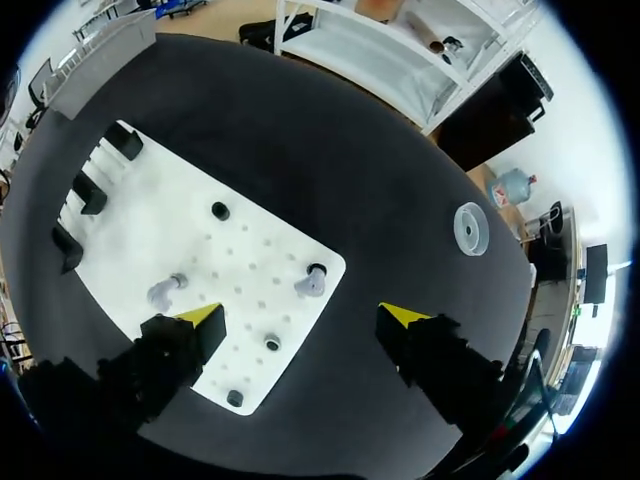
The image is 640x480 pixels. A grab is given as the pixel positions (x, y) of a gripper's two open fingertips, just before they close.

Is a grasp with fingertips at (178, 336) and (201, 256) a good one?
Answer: No

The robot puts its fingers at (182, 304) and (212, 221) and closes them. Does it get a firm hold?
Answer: No

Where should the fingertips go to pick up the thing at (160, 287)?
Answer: [[155, 280], [193, 299]]

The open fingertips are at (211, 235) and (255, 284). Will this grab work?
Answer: No

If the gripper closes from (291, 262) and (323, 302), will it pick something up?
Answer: Yes

